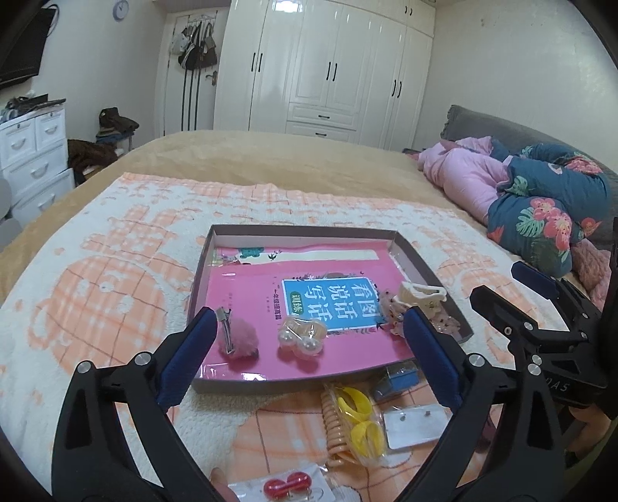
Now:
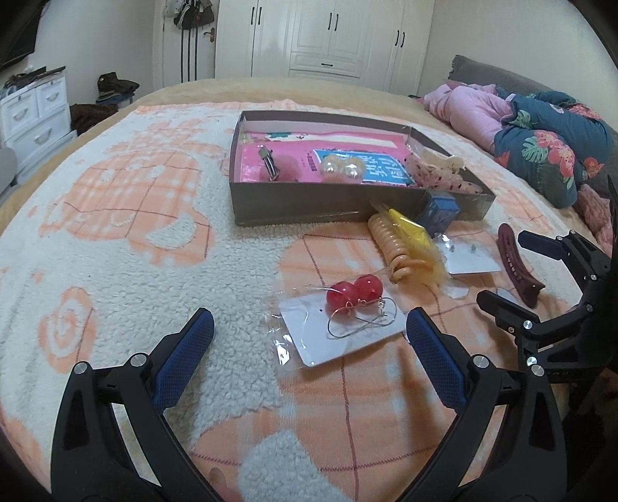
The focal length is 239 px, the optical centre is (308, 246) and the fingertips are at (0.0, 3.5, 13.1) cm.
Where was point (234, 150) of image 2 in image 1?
[196, 292]
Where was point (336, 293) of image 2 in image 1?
[270, 488]
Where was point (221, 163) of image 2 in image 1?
[186, 301]
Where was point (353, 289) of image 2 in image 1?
[284, 485]
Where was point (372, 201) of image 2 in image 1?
[325, 383]
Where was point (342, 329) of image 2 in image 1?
out of view
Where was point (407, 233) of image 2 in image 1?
[349, 425]
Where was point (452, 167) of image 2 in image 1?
[431, 304]
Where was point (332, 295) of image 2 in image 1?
[267, 489]
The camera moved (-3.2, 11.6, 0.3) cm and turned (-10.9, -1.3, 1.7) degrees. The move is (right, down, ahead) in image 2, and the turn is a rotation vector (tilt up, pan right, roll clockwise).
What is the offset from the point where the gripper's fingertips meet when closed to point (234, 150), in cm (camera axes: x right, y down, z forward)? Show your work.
Match in image 1: (196, 292)
Lens distortion: too large to triangulate
Depth by eye ≈ 21.3 cm
Right of the camera ≈ -7.3 cm
Down from the camera ≈ -9.4 cm
Offset = (right, down, depth) - fingertips = (-7.3, -9.4, 21.3) - (0.0, 3.5, 13.1) = (-7.3, -12.9, 8.2) cm
Is that point where the fingertips would close? no
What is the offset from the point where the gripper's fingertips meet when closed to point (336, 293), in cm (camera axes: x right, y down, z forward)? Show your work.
Match in image 1: (270, 488)
Lens distortion: too large to triangulate
Depth by eye ≈ 11.8 cm
Right of the camera = (x - centre x) * depth / focal length = (336 - 308) * 11.8 / 239 = 1.4 cm
Down from the camera = (y - centre y) * depth / focal length = (293 - 246) * 11.8 / 239 = 2.3 cm
Offset = (right, down, depth) - fingertips = (1.4, 2.3, 11.8) - (0.0, 3.5, 13.1) = (1.4, -1.2, -1.3) cm
Is that point where the fingertips would close? maybe
